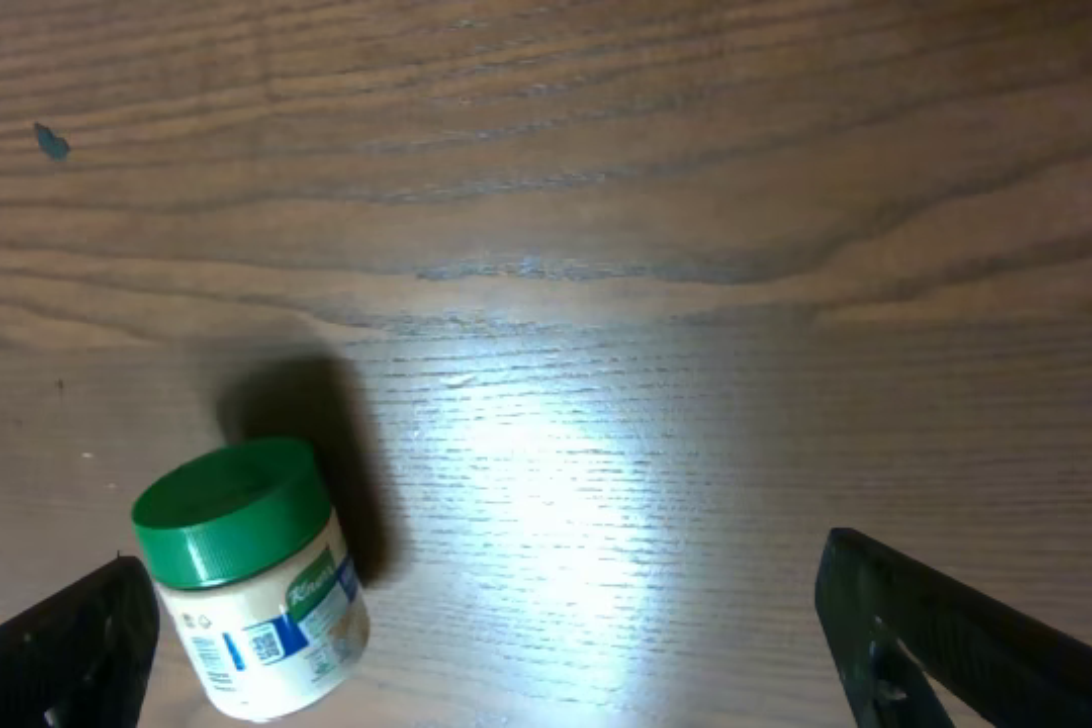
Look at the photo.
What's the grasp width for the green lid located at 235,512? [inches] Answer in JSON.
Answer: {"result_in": 2.3}
